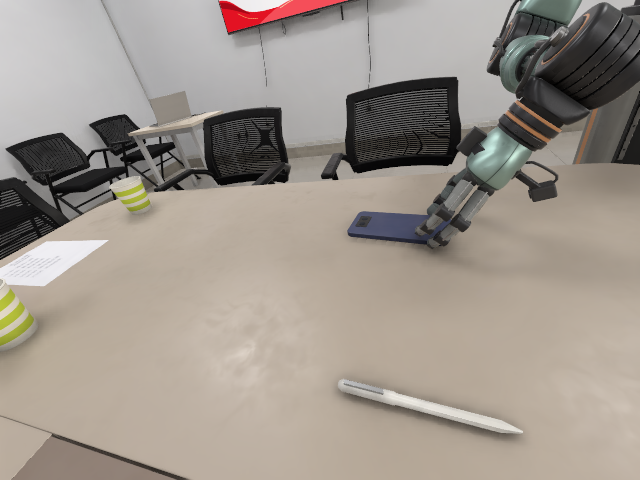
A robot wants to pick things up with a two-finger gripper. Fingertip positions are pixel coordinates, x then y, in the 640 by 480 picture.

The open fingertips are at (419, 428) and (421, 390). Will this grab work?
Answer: Yes

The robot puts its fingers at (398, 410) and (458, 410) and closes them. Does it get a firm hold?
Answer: No

